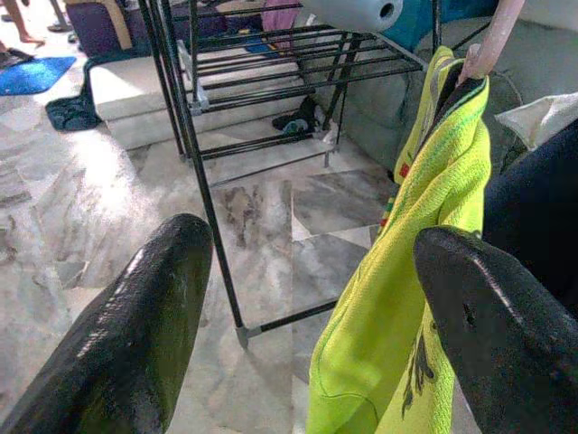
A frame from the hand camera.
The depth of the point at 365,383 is 22.2 centimeters.
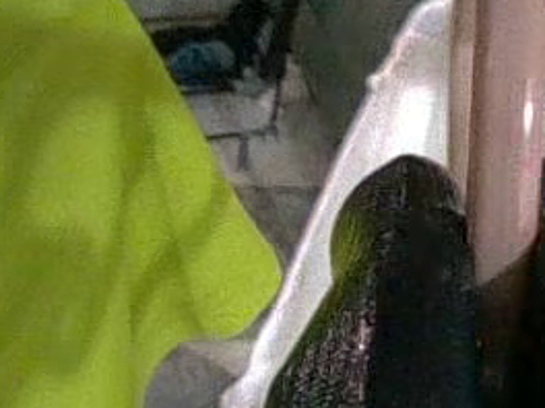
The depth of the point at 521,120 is 7.4 centimeters.
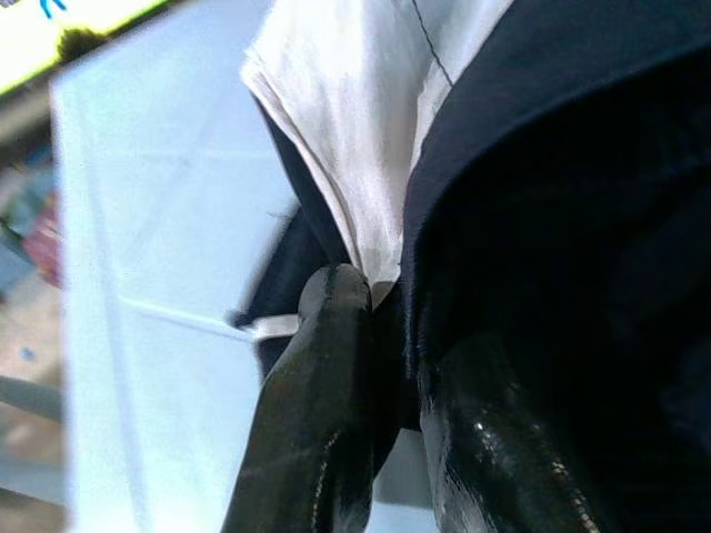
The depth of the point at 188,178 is 28.5 centimeters.
